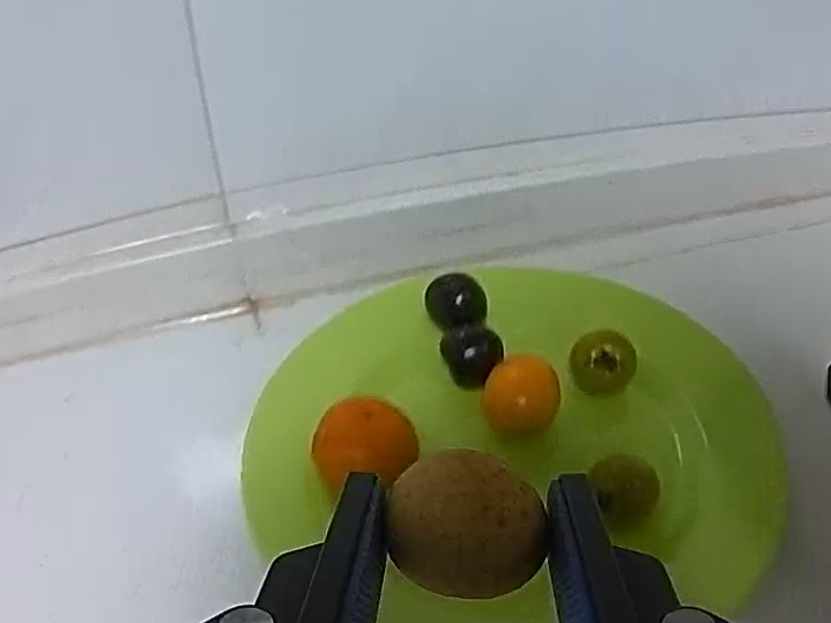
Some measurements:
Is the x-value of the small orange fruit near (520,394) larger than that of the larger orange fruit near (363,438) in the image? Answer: yes
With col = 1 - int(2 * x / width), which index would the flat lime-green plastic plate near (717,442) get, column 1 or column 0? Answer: column 0
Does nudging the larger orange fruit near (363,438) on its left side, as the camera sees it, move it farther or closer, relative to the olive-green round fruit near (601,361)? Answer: closer
